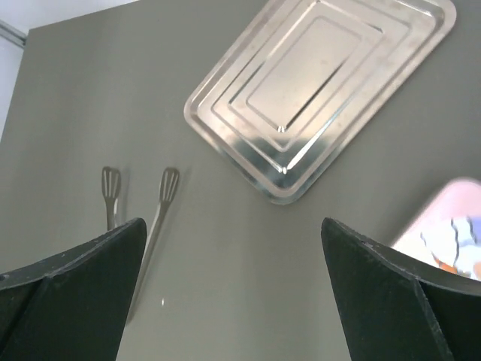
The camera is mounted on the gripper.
the big silver tray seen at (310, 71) camera distance (cm): 44
end effector lateral offset to the big silver tray (cm; count right as positive): 11
